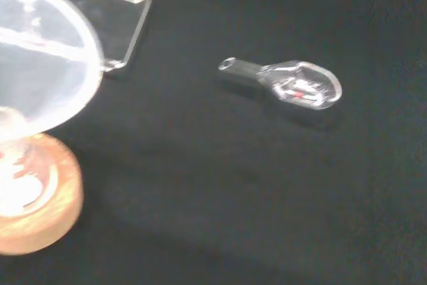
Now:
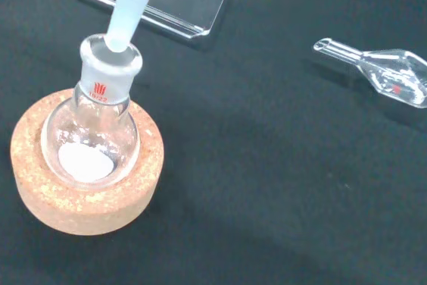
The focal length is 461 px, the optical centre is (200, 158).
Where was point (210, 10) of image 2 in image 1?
[123, 44]
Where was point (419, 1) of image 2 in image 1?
[320, 12]
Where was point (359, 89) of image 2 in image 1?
[264, 99]
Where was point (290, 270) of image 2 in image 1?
[203, 263]
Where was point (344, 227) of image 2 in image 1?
[251, 221]
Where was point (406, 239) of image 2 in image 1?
[305, 225]
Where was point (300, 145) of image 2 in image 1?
[211, 155]
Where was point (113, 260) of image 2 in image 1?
[45, 273]
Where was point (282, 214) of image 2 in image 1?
[195, 217]
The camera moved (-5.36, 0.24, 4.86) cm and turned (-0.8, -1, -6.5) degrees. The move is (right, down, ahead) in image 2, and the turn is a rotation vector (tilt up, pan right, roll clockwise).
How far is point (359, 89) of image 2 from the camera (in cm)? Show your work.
Match in image 1: (264, 99)
Lens distortion: small
Without the rotation = (264, 99) rotated by (0.8, 1, 6.5) degrees = (279, 100)
Shift in x = 279 - 359 = -80 px
Pixels from centre = 279 - 200 = 79 px
Depth = (focal length · move right - pixels from centre · move ahead) / shift = (461 · (-5.36) - 79 · 4.86) / (-80) = (-2470.96 - 383.94) / (-80) = -2854.9 / (-80) = 35.7 cm
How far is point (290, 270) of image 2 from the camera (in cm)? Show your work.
Match in image 1: (203, 263)
Lens distortion: small
Without the rotation = (203, 263) rotated by (0.8, 1, 6.5) degrees = (200, 256)
Shift in x = 200 - 290 = -90 px
Pixels from centre = 200 - 200 = 0 px
Depth = (focal length · move right - pixels from centre · move ahead) / shift = (461 · (-5.36) - 0 · 4.86) / (-90) = (-2470.96 - 0) / (-90) = -2470.96 / (-90) = 27.5 cm
